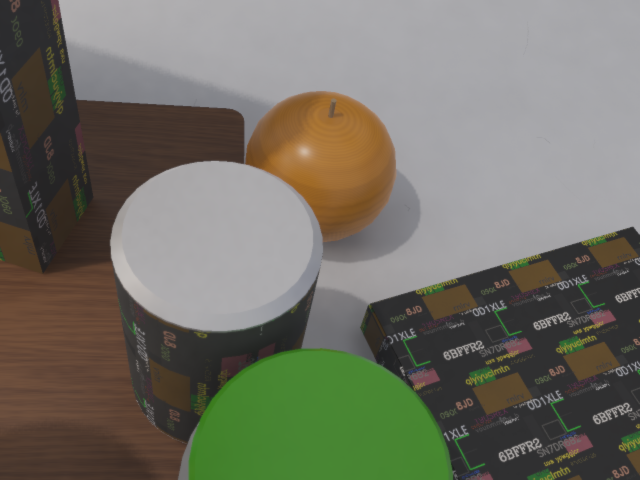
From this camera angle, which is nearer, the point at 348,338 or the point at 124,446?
the point at 124,446

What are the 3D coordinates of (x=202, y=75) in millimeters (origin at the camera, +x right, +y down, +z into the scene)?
(-74, -104, 463)

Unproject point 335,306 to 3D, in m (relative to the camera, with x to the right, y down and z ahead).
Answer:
(0.008, 0.034, 0.374)

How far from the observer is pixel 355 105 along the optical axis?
36.4cm

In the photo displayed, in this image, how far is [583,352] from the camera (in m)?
0.350

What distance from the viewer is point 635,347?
0.356 m

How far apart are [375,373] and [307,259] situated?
1.77 inches

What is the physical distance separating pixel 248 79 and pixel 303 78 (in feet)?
0.117

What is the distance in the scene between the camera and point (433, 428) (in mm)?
236

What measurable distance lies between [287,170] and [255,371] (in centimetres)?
13.0

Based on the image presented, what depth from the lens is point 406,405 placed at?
9.42 inches

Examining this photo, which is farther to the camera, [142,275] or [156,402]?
[156,402]

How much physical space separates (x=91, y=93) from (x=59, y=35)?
0.458ft

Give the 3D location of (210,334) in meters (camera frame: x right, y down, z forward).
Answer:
(-0.036, 0.031, 0.238)

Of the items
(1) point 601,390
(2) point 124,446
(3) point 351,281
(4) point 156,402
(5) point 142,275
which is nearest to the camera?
(5) point 142,275

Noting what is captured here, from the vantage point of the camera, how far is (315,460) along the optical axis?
0.736 ft

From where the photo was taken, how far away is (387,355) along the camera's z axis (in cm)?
34.3

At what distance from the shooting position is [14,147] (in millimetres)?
297

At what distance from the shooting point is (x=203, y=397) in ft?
0.908

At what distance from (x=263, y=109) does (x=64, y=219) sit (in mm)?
145

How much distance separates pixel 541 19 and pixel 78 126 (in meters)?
0.361

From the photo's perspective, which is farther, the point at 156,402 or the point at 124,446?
the point at 124,446

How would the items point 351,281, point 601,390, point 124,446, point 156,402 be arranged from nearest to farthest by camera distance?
point 156,402 < point 124,446 < point 601,390 < point 351,281
